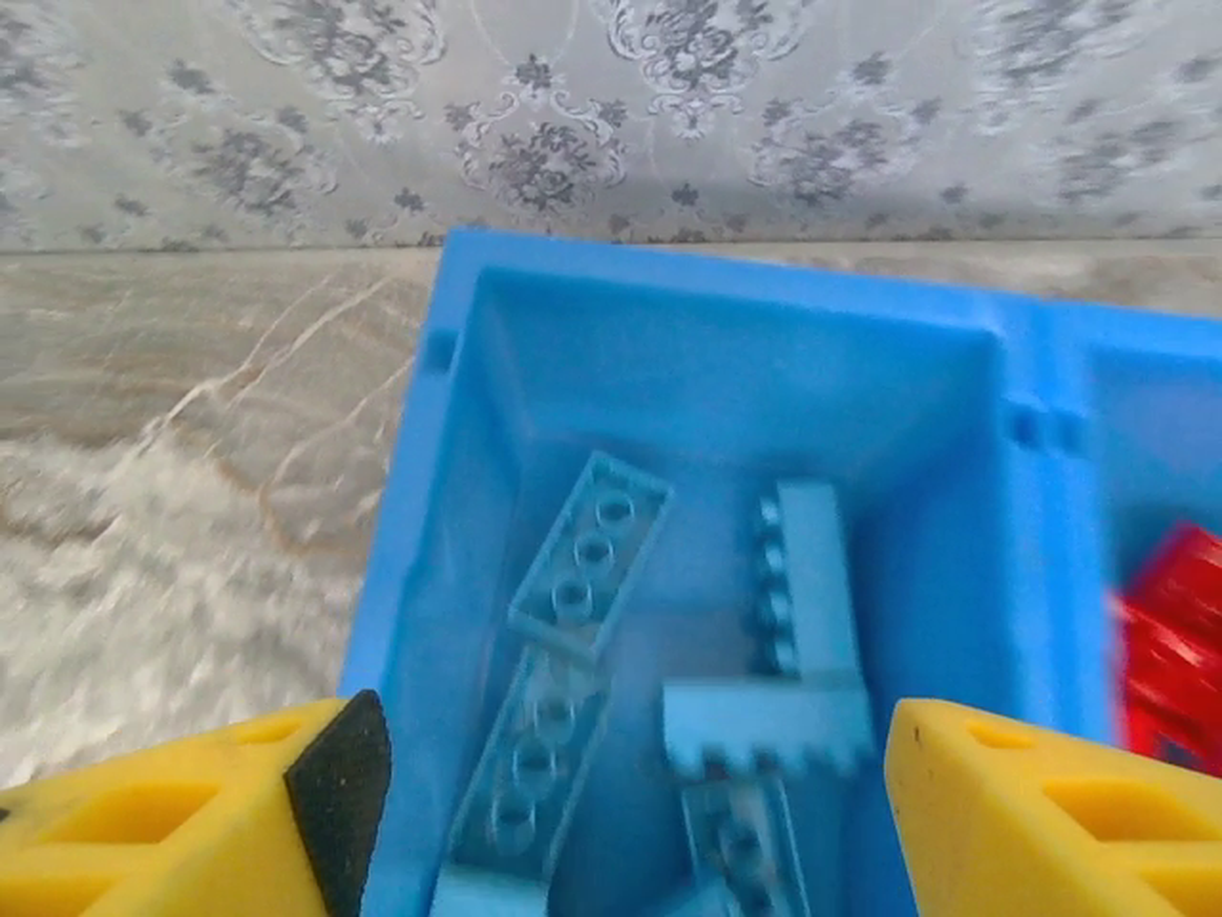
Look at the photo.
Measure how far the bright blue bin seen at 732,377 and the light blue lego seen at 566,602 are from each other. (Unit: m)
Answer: The segment joining the bright blue bin seen at 732,377 and the light blue lego seen at 566,602 has a length of 0.094 meters.
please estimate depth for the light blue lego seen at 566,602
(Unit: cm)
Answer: From where the picture was taken, the light blue lego seen at 566,602 is about 25.2 centimeters away.
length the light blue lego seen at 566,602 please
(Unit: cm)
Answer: In the real world, the longest dimension of the light blue lego seen at 566,602 is about 6.7 centimeters.
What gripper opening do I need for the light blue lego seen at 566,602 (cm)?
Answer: Measured across, the light blue lego seen at 566,602 comes to 3.2 centimeters.
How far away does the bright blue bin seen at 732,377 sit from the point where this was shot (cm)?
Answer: Along the camera's viewing axis, the bright blue bin seen at 732,377 is 22.3 centimeters out.
